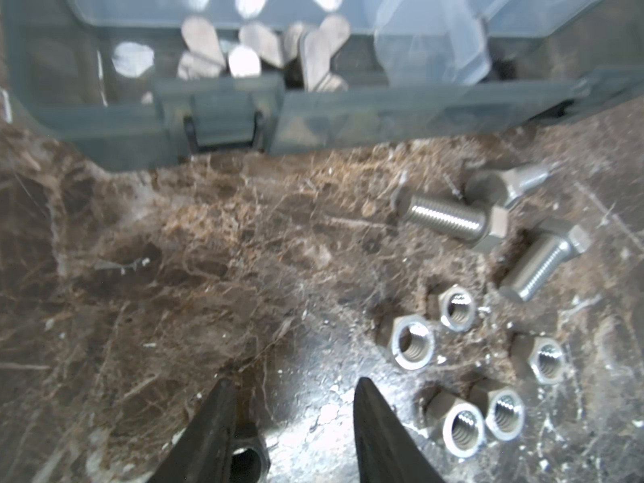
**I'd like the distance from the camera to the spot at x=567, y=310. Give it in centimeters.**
19.1 centimeters

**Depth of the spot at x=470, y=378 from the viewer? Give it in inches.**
6.3 inches

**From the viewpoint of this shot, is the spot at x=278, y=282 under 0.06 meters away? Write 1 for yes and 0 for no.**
0

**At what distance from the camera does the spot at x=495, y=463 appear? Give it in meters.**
0.159 meters

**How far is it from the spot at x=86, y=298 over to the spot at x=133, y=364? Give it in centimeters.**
3.1 centimeters

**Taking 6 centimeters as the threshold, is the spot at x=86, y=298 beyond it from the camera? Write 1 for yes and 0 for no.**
1

